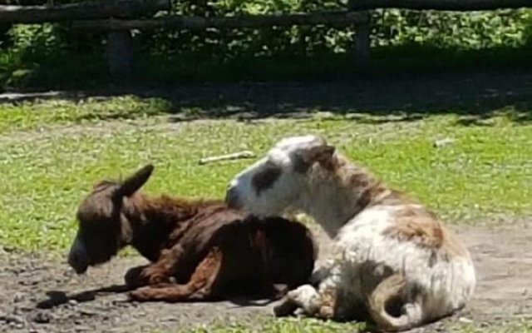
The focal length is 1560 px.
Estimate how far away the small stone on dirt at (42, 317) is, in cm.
813.3
